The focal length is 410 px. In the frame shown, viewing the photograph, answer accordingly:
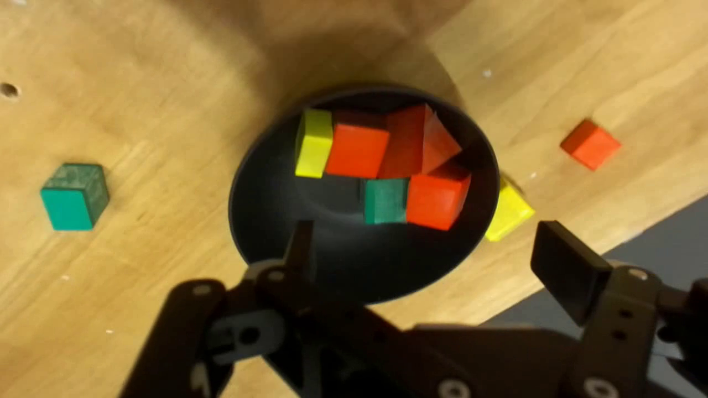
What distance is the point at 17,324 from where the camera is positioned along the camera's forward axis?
13.95 inches

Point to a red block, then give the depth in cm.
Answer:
(437, 199), 27.1 cm

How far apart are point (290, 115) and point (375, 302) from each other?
0.155 metres

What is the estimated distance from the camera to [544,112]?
1.007 ft

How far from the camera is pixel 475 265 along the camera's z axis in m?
0.398

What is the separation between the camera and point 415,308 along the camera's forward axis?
42.3 cm

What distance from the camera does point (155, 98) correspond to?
0.852ft

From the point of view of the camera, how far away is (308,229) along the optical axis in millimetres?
144

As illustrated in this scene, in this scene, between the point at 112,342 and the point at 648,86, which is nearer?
the point at 648,86

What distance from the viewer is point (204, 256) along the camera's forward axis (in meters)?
0.342

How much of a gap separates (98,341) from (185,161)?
0.731 ft

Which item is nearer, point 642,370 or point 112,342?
point 642,370

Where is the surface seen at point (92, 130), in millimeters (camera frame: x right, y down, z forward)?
(-172, -46, 266)

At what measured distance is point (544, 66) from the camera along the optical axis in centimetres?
28.5

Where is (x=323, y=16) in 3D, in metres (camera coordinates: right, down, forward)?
(-0.019, -0.112, 0.246)

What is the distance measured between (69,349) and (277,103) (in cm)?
31.8

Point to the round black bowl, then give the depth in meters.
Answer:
[265, 221], 0.294 meters

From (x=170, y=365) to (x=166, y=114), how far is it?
0.735 feet

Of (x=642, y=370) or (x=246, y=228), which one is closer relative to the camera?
(x=642, y=370)
